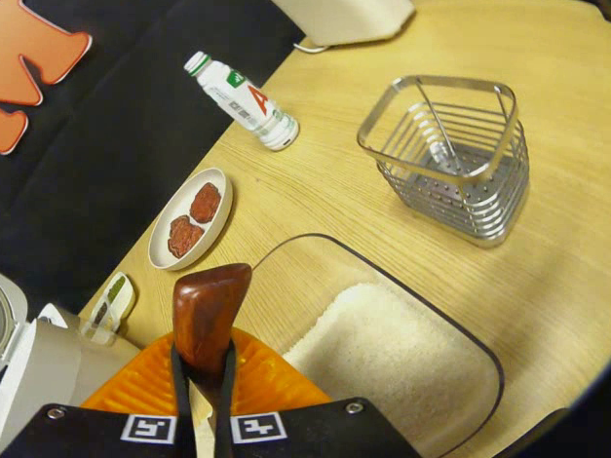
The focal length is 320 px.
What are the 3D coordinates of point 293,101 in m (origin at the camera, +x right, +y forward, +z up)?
(-0.009, 0.485, 0.236)

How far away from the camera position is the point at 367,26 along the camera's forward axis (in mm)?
356

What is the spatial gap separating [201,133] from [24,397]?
0.69m

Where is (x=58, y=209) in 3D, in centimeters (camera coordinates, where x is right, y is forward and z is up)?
(-58.8, 58.7, 4.0)

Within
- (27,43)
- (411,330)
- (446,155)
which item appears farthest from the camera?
(27,43)

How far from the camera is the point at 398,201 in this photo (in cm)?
27.2

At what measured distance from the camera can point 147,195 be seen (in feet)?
2.27

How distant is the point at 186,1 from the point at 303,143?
1.633ft

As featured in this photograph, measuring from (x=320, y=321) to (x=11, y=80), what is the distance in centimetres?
76.9

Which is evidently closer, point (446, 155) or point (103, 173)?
point (446, 155)

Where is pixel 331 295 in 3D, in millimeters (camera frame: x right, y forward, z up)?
(25, 264, -64)

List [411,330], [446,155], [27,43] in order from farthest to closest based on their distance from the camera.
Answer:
[27,43], [446,155], [411,330]

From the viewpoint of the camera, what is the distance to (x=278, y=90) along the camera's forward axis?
54.8 centimetres

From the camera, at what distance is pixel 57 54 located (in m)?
0.40

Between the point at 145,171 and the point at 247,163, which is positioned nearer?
the point at 247,163

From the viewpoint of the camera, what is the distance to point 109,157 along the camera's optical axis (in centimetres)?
59.2

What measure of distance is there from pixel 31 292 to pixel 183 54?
887 mm

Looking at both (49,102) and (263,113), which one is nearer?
(263,113)

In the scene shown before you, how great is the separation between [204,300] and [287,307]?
198 millimetres

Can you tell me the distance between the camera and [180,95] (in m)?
0.60

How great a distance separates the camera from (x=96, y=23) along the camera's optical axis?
0.41 metres

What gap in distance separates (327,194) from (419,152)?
4.72 inches

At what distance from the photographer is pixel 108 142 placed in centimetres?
57.4
